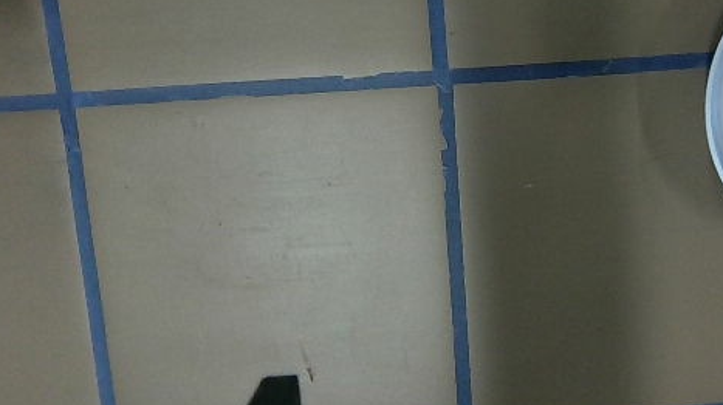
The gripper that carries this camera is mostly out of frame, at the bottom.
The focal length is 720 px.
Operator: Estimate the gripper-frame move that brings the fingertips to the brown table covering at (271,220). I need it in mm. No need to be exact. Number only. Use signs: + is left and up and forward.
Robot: 138, -37, 306
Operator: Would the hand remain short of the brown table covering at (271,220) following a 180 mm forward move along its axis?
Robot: Yes
